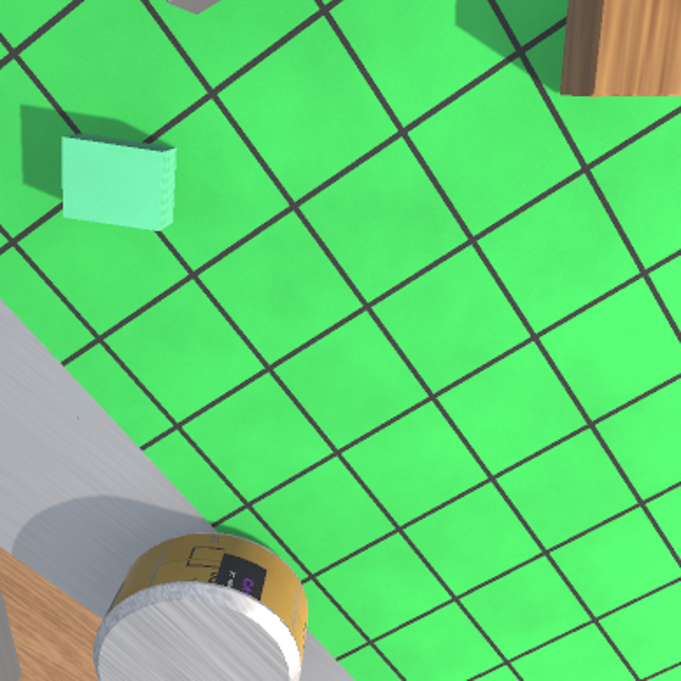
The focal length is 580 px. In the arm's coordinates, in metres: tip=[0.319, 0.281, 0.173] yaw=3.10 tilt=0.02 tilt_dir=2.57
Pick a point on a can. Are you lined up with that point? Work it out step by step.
Can: at (203, 618)
Going straight down, the gripper lands at: (379, 275)
Offset right in the picture ≈ -0.068 m
Offset up in the picture ≈ -0.129 m
Picture right, in the arm's axes = (cos(yaw), sin(yaw)) = (cos(3.10), sin(3.10)) = (-0.999, 0.042)
Picture up, in the arm's axes = (-sin(yaw), cos(yaw)) = (-0.042, -0.999)
Move = offset right * picture right + offset up * picture up = -0.068 * (-0.999, 0.042) + (-0.129) * (-0.042, -0.999) = (0.073, 0.126) m
Goal = tip + move = (0.319, 0.281) + (0.073, 0.126) = (0.392, 0.407) m
Distance to move = sqrt(0.073^2 + 0.126^2) = 0.146 m
Lined up (within 0.02 m)? 0.146 >= 0.02, so no
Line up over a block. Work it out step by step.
Block: at (118, 181)
Going straight down, the gripper lands at: (379, 275)
Offset right in the picture ≈ -0.088 m
Offset up in the picture ≈ 0.038 m
Picture right, in the arm's axes = (cos(yaw), sin(yaw)) = (cos(3.10), sin(3.10)) = (-0.999, 0.042)
Picture up, in the arm's axes = (-sin(yaw), cos(yaw)) = (-0.042, -0.999)
Move = offset right * picture right + offset up * picture up = -0.088 * (-0.999, 0.042) + 0.038 * (-0.042, -0.999) = (0.086, -0.042) m
Goal = tip + move = (0.319, 0.281) + (0.086, -0.042) = (0.405, 0.239) m
Distance to move = sqrt(0.086^2 + (-0.042)^2) = 0.096 m
Already lined up (within 0.02 m)? 0.096 >= 0.02, so no
